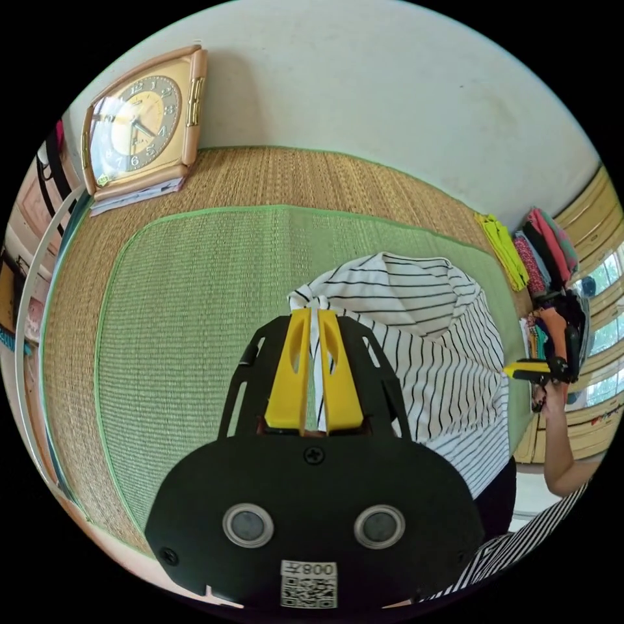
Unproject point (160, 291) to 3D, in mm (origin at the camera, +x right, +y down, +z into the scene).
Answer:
(-199, -33, 181)

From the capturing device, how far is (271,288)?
214 millimetres

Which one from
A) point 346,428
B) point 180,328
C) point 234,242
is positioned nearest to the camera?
point 346,428

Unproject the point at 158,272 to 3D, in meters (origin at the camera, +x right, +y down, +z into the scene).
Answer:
(-0.212, -0.061, 0.185)

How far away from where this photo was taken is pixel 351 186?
0.309 meters

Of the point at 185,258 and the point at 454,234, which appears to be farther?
the point at 454,234

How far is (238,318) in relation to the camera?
19.6 centimetres

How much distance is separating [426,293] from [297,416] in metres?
0.287

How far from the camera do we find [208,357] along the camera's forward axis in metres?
0.177

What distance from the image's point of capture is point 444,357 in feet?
0.774

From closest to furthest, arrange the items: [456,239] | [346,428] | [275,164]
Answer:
[346,428] → [275,164] → [456,239]

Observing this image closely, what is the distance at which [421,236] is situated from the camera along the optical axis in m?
0.311

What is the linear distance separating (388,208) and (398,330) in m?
0.256

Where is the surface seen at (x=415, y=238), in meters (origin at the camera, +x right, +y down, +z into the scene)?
(0.194, -0.154, 0.304)

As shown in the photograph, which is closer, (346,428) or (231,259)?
(346,428)

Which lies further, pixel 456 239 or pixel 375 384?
pixel 456 239

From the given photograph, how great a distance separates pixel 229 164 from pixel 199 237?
20.2cm

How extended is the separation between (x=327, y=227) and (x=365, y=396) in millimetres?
255

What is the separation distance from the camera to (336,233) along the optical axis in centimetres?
26.0

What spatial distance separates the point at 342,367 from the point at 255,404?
4.2 cm

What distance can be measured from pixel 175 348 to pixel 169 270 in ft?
0.348

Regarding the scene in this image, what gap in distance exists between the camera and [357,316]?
223 millimetres

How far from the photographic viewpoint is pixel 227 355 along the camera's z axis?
0.182m
